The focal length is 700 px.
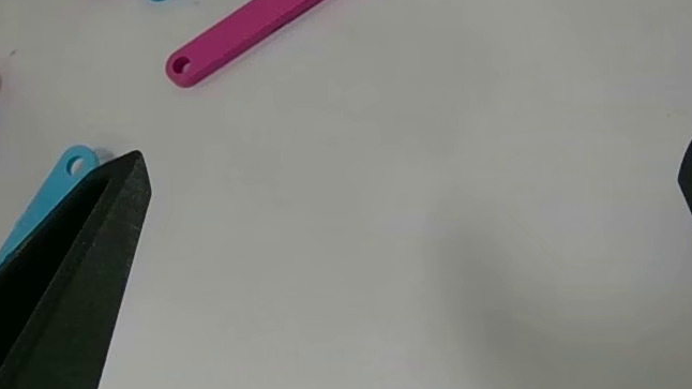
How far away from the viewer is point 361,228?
28.2 centimetres

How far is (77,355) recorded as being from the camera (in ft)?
0.31

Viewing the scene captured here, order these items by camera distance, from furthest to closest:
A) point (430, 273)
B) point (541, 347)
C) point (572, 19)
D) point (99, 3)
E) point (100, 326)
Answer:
point (99, 3), point (572, 19), point (430, 273), point (541, 347), point (100, 326)

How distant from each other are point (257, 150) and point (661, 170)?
0.541 feet

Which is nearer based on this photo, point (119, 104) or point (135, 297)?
point (135, 297)

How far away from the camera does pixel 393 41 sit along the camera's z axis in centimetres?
30.9

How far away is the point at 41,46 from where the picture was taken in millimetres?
365

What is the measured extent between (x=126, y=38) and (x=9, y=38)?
0.240ft

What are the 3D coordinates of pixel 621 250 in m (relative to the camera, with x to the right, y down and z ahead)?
(0.101, 0.020, 0.252)

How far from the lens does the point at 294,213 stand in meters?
0.29

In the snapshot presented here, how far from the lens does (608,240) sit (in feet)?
0.83

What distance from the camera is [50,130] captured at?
0.34m

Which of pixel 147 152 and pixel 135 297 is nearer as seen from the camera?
pixel 135 297

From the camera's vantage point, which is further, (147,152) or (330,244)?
(147,152)

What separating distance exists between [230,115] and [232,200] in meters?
0.04

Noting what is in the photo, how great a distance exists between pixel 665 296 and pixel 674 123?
0.221ft

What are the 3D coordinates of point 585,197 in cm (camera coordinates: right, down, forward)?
(9.1, 0.1, 26.2)

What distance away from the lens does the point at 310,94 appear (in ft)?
1.02

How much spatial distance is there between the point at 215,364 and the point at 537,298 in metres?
0.13

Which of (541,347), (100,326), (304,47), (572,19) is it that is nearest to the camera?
(100,326)

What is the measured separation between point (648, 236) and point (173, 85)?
220 mm

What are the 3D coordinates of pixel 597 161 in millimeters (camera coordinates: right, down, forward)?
(97, -13, 266)

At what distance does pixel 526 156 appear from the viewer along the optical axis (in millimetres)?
274
